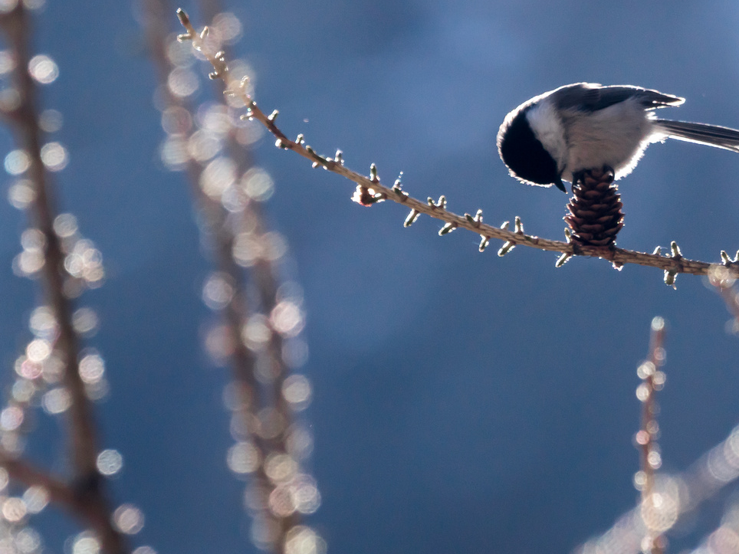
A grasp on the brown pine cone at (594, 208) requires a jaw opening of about 0.8 in.
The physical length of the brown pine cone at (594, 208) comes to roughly 1.1 in.
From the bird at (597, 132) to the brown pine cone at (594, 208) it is 4.8 in.
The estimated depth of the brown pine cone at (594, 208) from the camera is 18.7 in.
